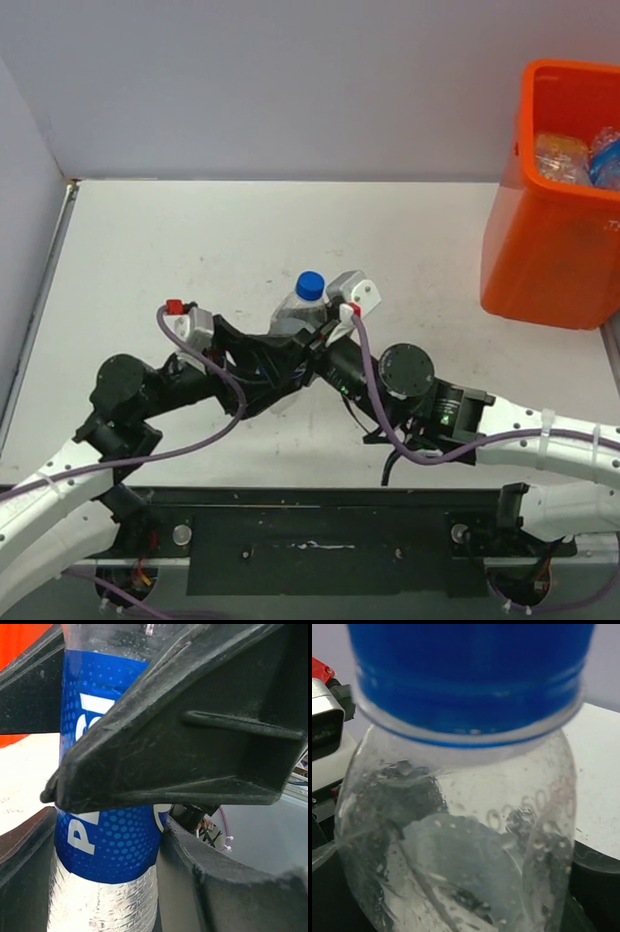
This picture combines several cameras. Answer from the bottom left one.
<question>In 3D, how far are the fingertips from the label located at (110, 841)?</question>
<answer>52 mm</answer>
